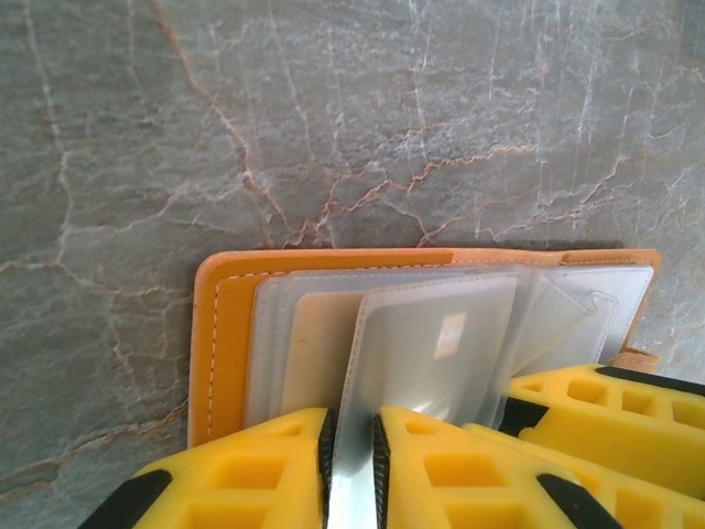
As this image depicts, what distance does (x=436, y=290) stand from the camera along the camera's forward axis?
3.86 inches

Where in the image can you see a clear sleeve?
(435, 342)

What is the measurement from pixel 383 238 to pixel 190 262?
4.1cm

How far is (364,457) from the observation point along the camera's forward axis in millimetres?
103

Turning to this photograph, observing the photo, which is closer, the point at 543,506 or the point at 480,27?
the point at 543,506

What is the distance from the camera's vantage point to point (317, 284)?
0.083 m

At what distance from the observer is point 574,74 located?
10.9 cm

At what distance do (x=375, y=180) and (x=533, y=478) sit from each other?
59 millimetres

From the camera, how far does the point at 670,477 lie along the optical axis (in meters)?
0.104

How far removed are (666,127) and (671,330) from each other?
0.110 metres

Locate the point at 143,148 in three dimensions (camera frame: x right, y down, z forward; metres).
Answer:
(-0.031, -0.018, 0.065)

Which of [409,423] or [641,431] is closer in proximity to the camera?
[409,423]

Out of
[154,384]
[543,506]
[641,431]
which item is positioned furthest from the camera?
[641,431]

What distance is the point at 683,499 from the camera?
0.085 meters

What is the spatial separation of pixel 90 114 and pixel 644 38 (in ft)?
0.456

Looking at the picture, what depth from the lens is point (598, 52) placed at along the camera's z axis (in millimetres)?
111

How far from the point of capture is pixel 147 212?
2.69 inches

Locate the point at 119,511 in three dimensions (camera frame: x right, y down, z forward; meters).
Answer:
(-0.029, 0.031, 0.054)
